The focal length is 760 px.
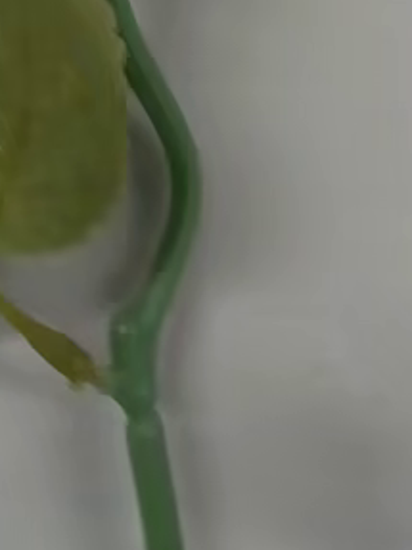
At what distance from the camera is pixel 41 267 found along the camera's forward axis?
4.29 inches

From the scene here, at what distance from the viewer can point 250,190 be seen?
0.354 feet

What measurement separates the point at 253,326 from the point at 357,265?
1.7cm

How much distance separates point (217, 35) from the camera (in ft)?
0.34

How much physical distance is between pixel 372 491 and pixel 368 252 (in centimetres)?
3.7

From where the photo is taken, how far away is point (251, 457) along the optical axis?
113mm

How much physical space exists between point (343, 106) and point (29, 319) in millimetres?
54

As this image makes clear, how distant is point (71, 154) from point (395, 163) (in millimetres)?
50

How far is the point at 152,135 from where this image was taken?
10.6 cm

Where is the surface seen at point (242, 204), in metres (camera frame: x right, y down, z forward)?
(0.005, -0.010, 0.108)

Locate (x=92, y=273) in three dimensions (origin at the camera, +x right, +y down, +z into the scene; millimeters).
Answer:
(-16, 0, 109)

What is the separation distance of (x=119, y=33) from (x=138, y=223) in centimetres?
2.6

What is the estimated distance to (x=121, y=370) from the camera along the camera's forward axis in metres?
0.11

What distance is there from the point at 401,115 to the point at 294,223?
21 millimetres

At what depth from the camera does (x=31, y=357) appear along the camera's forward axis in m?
0.11

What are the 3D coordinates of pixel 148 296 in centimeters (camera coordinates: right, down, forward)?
(-0.8, 0.3, 10.8)

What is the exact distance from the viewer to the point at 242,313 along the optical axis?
0.11m

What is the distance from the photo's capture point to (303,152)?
107 millimetres
